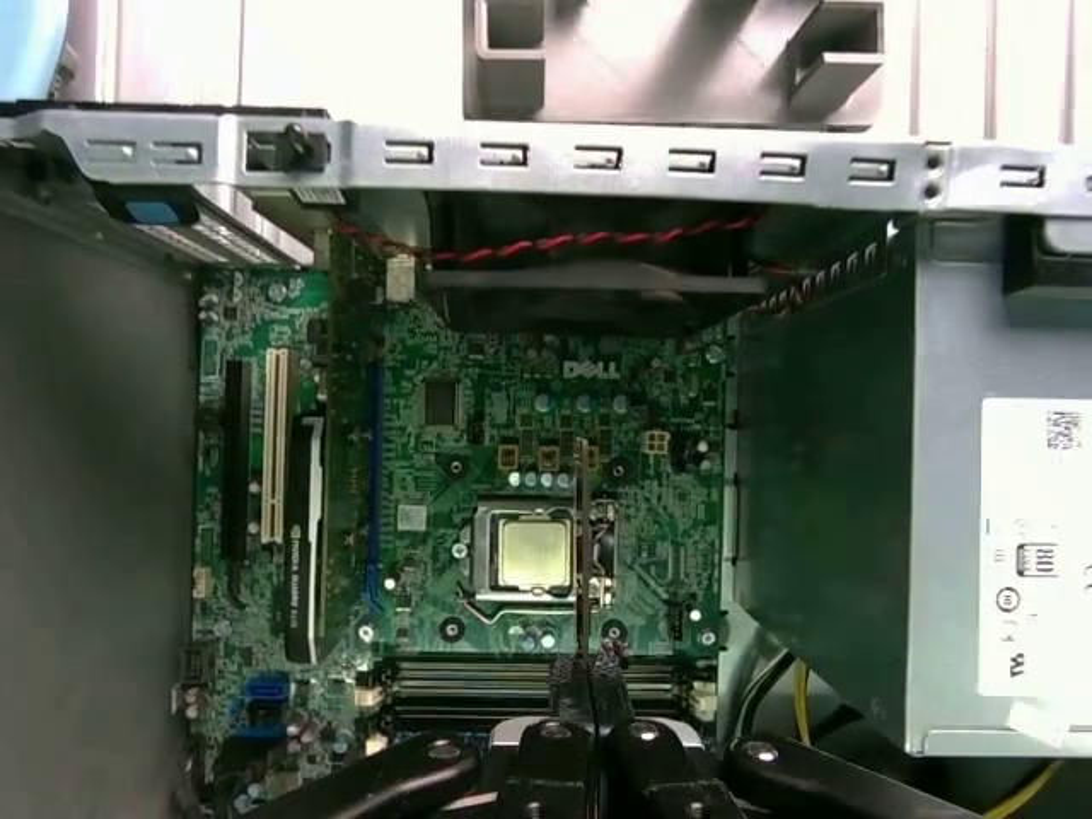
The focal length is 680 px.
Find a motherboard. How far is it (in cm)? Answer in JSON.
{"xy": [384, 546], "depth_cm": 31.3}
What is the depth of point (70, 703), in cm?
23.5
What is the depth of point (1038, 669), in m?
0.175
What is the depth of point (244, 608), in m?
0.310
